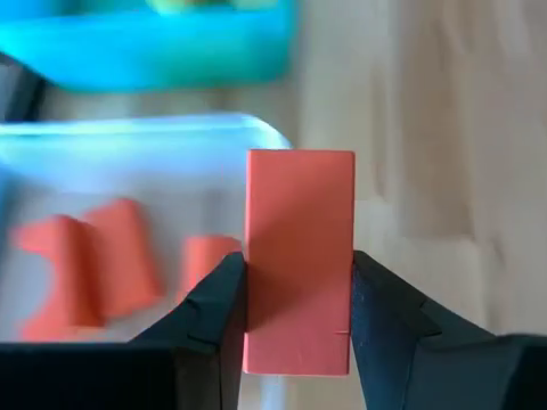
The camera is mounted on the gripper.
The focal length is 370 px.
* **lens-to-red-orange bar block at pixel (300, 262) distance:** 9.1 cm
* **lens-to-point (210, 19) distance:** 18.6 cm
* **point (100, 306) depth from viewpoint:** 19.3 cm
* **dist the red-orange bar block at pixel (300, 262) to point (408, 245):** 12.3 cm
